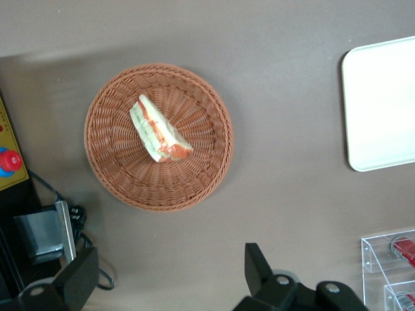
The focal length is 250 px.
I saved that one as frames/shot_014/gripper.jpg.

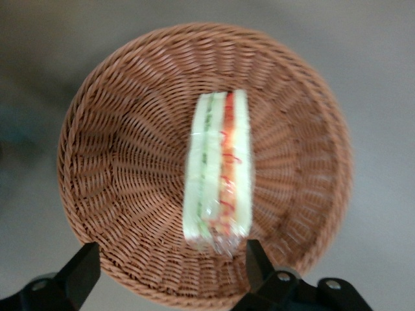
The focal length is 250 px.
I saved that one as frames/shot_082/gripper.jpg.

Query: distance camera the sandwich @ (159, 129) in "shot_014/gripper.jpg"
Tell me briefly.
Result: 43.6 cm.
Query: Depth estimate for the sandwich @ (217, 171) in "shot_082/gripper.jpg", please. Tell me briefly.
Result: Its depth is about 19.6 cm.
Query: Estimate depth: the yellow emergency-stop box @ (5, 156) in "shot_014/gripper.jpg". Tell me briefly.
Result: Around 45.9 cm.
